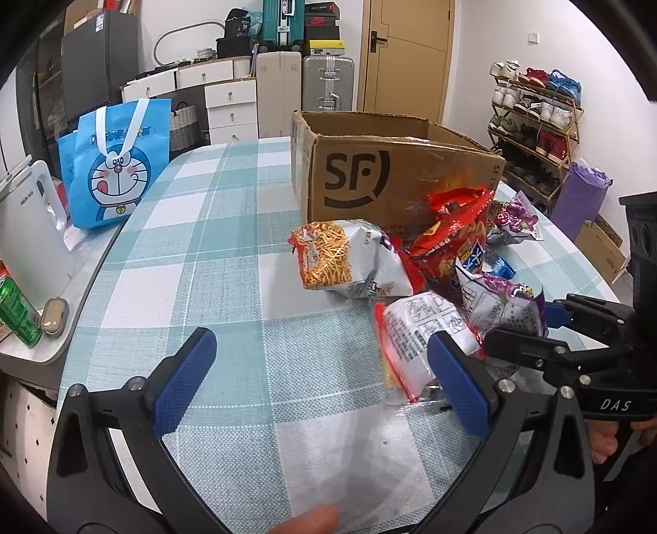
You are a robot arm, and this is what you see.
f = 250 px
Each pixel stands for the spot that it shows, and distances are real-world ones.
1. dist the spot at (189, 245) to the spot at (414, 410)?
0.246 m
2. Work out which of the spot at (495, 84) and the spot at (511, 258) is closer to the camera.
the spot at (511, 258)
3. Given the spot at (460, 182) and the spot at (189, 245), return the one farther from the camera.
the spot at (189, 245)
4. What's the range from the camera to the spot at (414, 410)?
0.127 m
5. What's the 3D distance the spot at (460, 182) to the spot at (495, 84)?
2.221 m
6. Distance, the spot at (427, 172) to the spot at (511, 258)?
0.163 m
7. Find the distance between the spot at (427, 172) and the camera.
0.193 m
